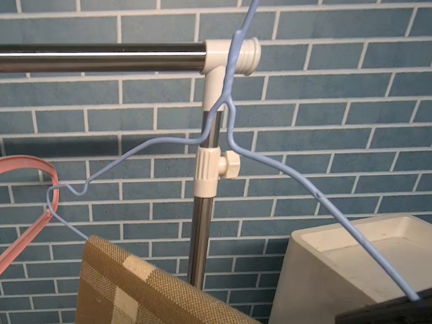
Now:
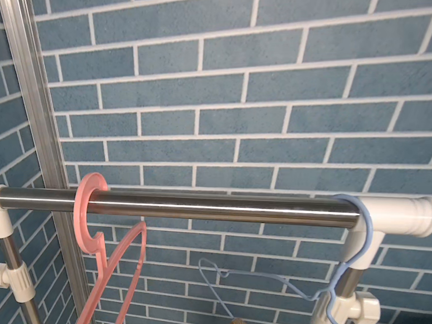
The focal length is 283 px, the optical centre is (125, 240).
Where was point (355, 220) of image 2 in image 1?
[203, 58]
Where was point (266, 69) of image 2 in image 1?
[134, 13]
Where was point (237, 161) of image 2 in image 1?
[122, 103]
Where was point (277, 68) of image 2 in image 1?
[143, 12]
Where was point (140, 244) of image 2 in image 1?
[40, 205]
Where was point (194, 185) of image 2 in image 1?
[87, 130]
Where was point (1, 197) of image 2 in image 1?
out of view
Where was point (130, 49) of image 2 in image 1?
out of view
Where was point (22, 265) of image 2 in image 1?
out of view
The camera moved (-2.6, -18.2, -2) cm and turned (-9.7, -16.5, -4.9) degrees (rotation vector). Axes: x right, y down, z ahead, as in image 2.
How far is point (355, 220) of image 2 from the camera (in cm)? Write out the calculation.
Match in image 1: (203, 58)
Lens distortion: small, but non-square pixels can throw off triangulation
Depth by eye ≈ 23.0 cm
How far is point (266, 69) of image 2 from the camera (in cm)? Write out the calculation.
Match in image 1: (134, 13)
Lens distortion: small, but non-square pixels can throw off triangulation
Depth by eye ≈ 37.6 cm
